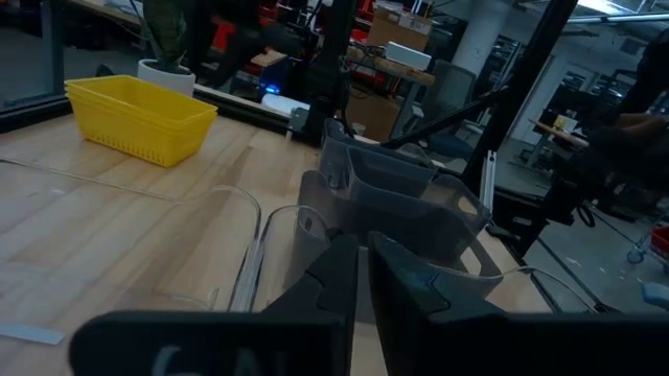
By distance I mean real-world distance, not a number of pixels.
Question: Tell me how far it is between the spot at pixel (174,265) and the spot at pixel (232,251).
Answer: 59 millimetres

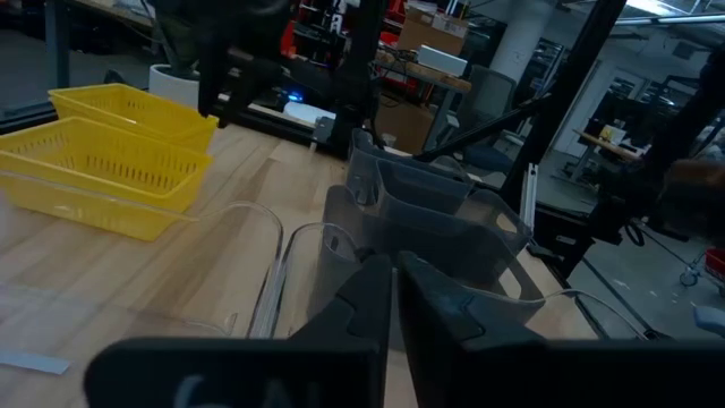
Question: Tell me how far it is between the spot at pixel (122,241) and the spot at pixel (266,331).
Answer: 160 millimetres

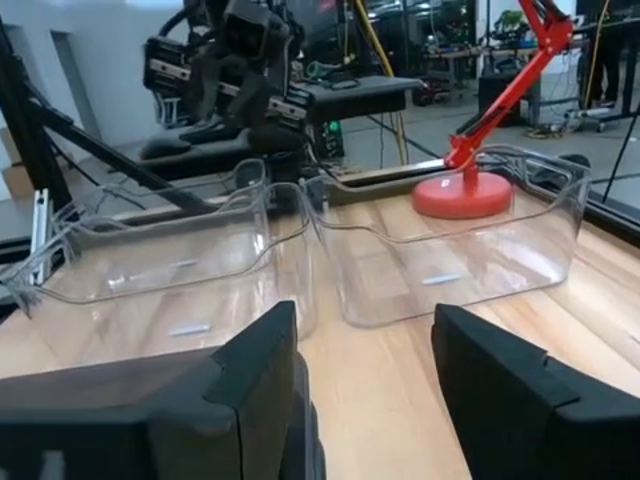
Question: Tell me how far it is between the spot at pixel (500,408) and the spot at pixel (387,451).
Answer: 223 millimetres

